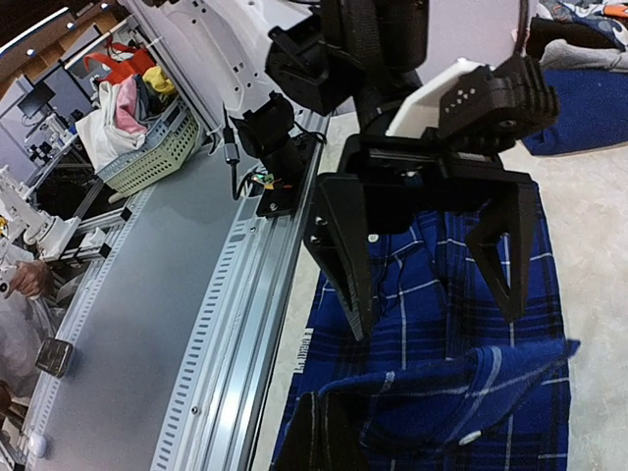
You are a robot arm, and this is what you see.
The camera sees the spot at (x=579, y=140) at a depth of 0.338 meters.
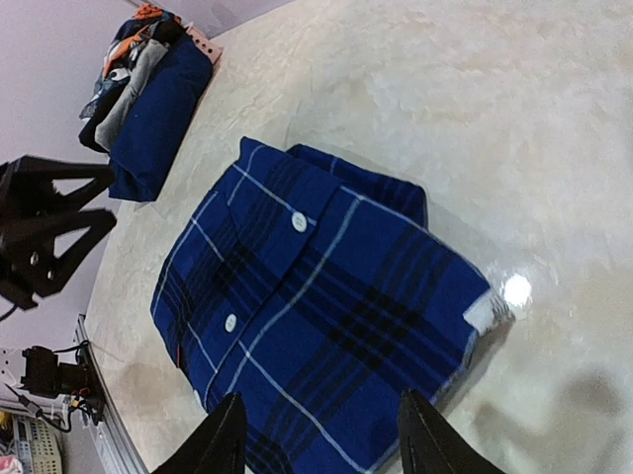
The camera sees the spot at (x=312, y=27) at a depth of 0.380 meters.
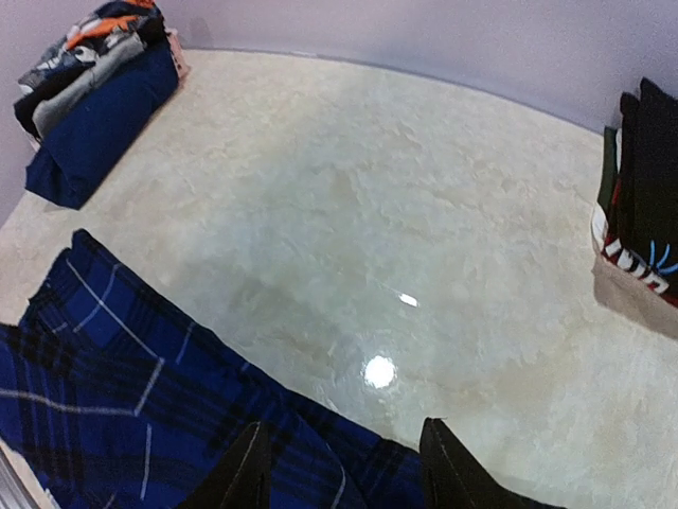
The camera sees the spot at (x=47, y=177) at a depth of 0.393 meters.
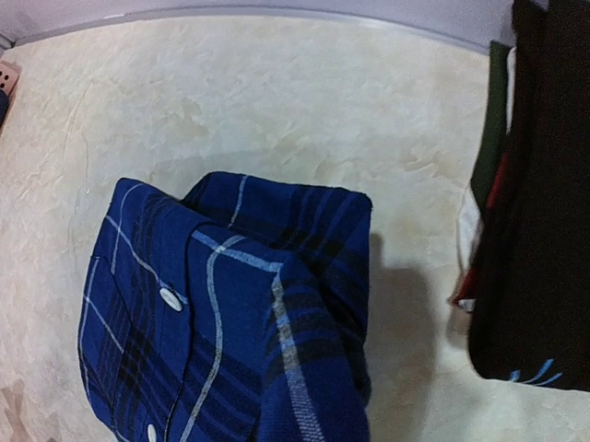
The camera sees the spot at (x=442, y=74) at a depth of 0.216 meters.
